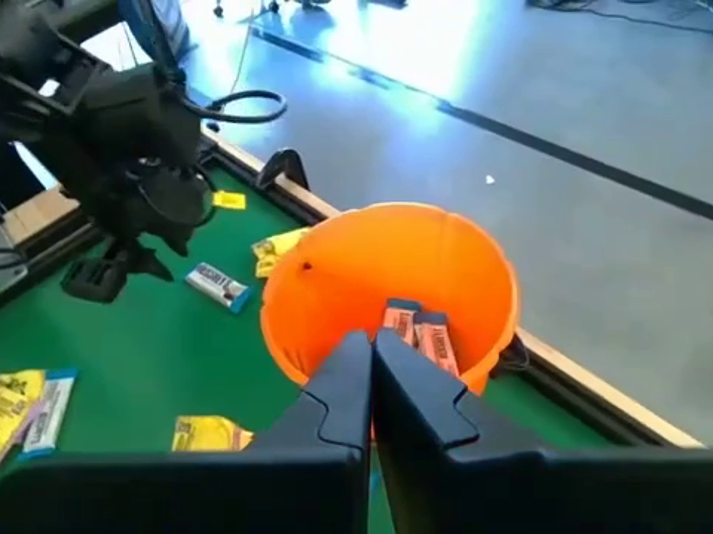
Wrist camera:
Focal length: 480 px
distance camera to pixel (x=585, y=125) = 79.7 in
pixel (x=345, y=303) depth = 17.7 in
pixel (x=629, y=221) distance from viewpoint = 65.0 in
pixel (x=360, y=138)/pixel (x=220, y=441) closer to camera = pixel (x=220, y=441)
straight-line distance pixel (x=21, y=303) to pixel (x=345, y=303) = 16.1 in
